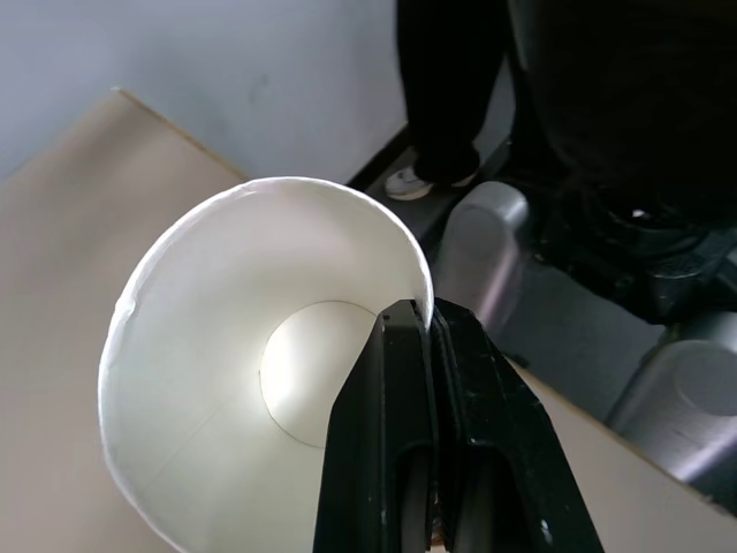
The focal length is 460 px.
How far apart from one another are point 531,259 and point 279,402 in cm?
34.4

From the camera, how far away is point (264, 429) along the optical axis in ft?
0.439

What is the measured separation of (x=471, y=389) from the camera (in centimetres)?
6.5

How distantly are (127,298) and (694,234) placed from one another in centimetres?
34.9

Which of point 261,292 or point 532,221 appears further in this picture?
point 532,221

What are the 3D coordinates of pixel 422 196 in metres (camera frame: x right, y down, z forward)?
(0.127, -0.194, 1.079)

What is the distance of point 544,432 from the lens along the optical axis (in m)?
0.061

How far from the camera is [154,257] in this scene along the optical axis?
0.287 ft

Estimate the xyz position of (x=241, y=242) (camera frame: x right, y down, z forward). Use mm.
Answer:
(-30, -8, 106)

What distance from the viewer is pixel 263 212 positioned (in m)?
0.099

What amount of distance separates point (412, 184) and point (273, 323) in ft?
3.190

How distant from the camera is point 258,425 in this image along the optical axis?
0.133 m

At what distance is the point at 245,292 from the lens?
126 mm

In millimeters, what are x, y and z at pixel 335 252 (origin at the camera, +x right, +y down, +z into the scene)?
(-9, -7, 120)

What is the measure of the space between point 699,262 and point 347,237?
1.011 feet

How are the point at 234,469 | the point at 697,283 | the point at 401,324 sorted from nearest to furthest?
1. the point at 401,324
2. the point at 234,469
3. the point at 697,283

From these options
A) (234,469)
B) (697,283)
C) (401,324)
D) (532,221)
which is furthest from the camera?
(532,221)

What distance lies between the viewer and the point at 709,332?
30.7cm

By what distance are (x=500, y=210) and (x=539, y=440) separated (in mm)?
357

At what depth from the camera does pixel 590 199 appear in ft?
1.077

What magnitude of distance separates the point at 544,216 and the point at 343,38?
0.659m

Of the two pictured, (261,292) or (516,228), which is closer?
(261,292)

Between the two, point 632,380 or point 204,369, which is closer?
point 204,369
